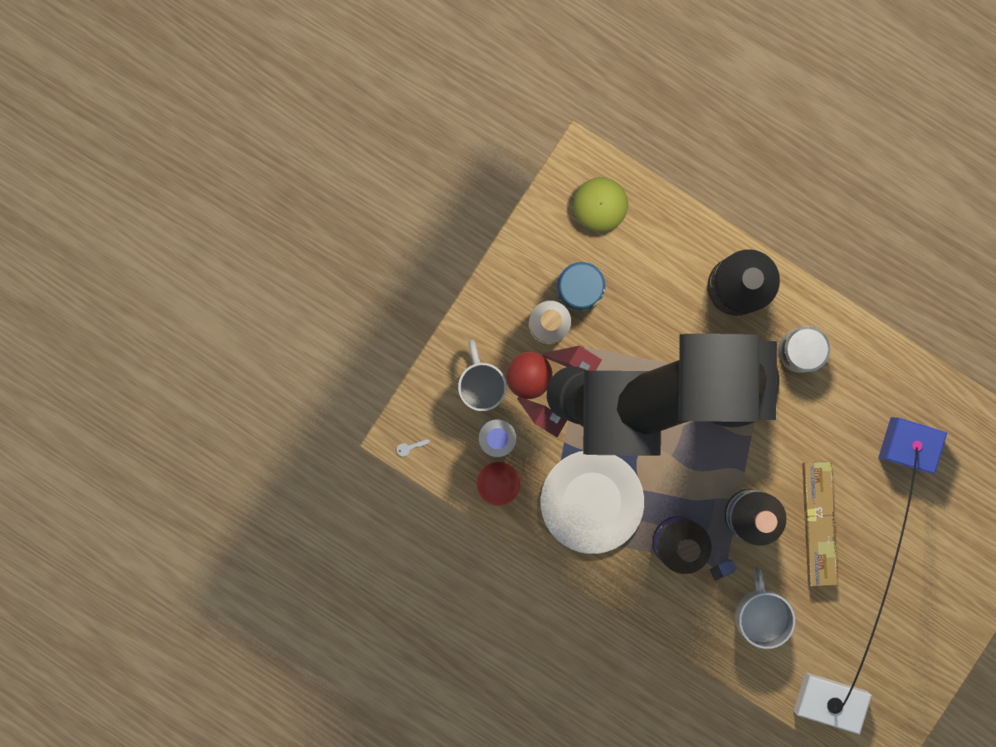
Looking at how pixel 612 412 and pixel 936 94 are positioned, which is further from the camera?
pixel 936 94

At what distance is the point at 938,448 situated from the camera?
190.18 inches

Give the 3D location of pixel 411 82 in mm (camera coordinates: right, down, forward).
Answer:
(-145, -486, 5572)

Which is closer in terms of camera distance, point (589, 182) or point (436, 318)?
point (589, 182)

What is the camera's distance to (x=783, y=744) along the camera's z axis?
18.254 feet

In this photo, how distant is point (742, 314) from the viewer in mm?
4908

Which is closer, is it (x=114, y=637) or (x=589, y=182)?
(x=589, y=182)

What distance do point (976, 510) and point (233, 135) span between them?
144.5cm

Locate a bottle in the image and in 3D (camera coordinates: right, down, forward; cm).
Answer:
(681, 544), at (25.6, 23.8, 463.3)

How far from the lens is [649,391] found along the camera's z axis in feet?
14.38

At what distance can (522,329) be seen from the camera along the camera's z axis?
4.94m

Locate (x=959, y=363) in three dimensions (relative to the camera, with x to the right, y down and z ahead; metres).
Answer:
(0.770, -0.016, 5.569)

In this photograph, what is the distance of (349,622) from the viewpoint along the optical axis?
18.259ft

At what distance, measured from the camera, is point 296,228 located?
18.276 ft

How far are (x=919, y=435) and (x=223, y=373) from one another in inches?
51.25

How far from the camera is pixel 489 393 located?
493.2 centimetres

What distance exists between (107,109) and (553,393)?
4.281ft

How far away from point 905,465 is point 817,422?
163mm

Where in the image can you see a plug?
(723, 569)
